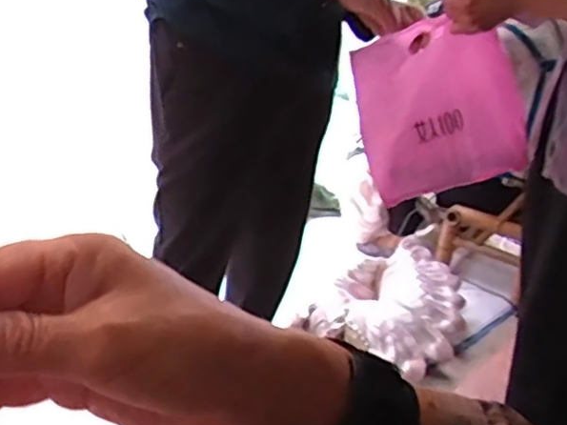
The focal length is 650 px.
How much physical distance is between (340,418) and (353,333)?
1.429 m

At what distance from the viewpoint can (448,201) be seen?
2153 mm

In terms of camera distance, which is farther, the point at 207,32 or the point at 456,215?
the point at 456,215

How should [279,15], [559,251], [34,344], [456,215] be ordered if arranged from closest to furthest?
[34,344] → [279,15] → [559,251] → [456,215]

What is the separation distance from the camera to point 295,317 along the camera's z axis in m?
1.656

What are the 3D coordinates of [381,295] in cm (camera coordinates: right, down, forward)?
(27.5, 23.4, 181.0)

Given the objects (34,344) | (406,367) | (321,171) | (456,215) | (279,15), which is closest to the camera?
(34,344)

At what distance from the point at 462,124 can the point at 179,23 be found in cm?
48.7

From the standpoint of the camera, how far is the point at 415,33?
1046mm

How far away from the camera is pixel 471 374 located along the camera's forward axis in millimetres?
1736

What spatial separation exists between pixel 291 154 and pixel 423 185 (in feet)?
1.053

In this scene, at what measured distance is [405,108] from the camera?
1076 millimetres

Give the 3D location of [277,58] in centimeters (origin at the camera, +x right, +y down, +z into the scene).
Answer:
(-1.0, -26.2, 111.7)

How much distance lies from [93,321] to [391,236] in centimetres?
212.2

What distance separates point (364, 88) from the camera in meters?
1.099

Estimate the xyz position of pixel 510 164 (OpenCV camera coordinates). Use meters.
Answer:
(0.366, -0.077, 1.053)

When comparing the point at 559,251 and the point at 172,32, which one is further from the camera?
the point at 559,251

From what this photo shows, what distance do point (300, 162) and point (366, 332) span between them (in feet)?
1.840

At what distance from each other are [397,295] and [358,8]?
3.044ft

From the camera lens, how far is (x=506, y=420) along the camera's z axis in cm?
28.4

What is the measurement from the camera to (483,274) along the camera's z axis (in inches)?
87.18

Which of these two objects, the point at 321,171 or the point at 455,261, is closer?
the point at 455,261

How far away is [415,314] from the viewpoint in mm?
1717
